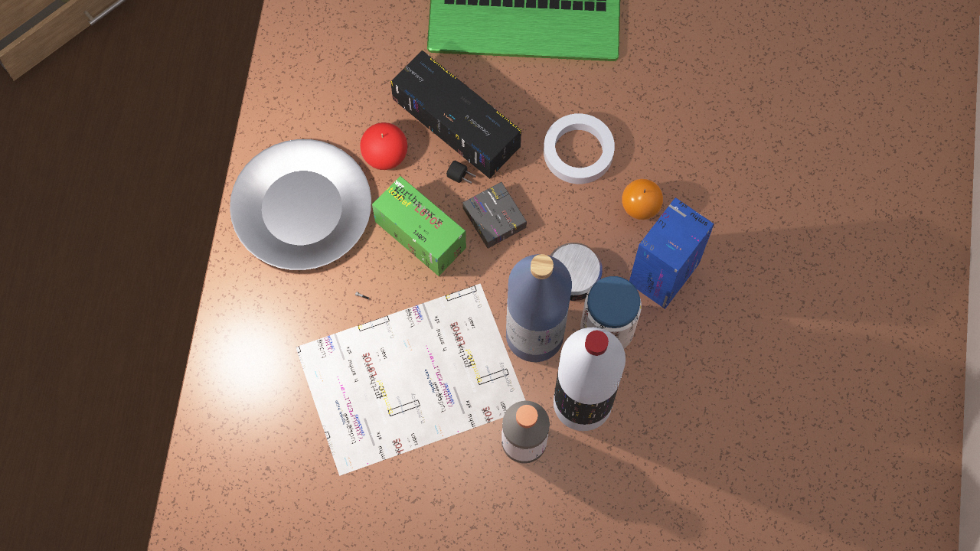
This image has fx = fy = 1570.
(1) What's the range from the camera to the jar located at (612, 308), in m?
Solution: 2.25
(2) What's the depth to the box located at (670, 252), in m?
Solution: 2.24
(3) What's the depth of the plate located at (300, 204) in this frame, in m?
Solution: 2.44
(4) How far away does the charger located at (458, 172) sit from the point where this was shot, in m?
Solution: 2.44
